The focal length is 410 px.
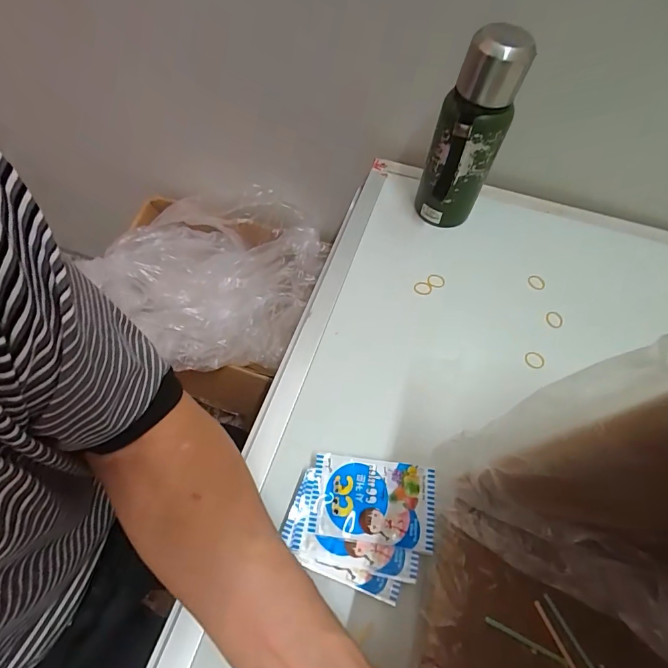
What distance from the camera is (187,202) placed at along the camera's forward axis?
2.581ft

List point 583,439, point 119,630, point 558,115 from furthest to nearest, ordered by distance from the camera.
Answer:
point 558,115, point 119,630, point 583,439

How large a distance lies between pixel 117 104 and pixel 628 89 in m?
0.656

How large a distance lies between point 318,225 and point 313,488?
0.504 m

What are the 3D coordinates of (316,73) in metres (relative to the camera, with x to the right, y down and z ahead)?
(-0.016, -0.225, 0.351)

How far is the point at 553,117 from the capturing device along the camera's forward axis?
450 millimetres

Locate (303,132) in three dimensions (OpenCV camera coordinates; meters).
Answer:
(-0.038, -0.247, 0.500)

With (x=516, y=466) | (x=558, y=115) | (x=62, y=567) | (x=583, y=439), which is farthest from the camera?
(x=558, y=115)

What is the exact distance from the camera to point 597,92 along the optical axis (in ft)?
1.373

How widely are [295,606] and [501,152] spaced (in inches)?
20.48

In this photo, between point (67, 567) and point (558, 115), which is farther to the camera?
point (558, 115)

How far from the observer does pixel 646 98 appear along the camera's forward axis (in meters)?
0.430

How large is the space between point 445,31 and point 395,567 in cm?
37.7

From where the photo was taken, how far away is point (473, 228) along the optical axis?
22.11 inches

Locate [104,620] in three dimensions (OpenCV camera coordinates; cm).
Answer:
(-22.0, 27.4, 38.9)

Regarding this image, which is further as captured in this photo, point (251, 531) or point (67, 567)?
point (67, 567)

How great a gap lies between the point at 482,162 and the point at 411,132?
95 mm

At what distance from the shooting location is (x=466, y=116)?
0.417 metres

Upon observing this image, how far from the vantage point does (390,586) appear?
325 millimetres

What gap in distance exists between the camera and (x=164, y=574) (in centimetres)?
25.9

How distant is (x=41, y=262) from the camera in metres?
0.211

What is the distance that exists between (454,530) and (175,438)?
23.4 cm

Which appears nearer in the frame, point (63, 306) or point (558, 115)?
point (63, 306)
